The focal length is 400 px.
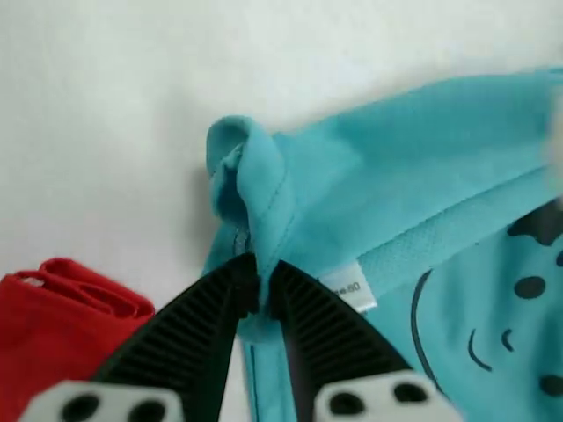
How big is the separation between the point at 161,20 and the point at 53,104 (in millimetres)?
54

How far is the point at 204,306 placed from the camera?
104 millimetres

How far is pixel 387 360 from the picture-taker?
85 millimetres

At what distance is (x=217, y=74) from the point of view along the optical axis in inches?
5.98

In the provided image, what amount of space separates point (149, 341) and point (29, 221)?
109 mm

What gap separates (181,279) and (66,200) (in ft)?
0.187

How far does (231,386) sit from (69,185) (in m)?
0.108

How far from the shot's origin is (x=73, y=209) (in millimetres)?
164

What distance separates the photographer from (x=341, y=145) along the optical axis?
149 millimetres

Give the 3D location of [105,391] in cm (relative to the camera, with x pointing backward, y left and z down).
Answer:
(-7.3, 3.2, 3.3)

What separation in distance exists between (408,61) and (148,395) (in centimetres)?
13.6

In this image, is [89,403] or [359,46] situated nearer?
[89,403]

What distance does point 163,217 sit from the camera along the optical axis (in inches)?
6.40

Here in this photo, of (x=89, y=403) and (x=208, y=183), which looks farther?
(x=208, y=183)

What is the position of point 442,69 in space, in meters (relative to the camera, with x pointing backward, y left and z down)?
(-0.147, -0.059, -0.052)

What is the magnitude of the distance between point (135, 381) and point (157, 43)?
0.400ft

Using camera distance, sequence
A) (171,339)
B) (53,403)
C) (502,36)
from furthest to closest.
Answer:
1. (502,36)
2. (171,339)
3. (53,403)

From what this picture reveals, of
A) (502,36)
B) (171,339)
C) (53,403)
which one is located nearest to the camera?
(53,403)

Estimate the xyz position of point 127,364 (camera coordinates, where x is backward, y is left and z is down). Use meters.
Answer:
(-0.085, 0.033, 0.033)

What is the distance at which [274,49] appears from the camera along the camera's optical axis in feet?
0.490

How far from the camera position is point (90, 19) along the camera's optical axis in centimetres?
15.1

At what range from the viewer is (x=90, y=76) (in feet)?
0.508
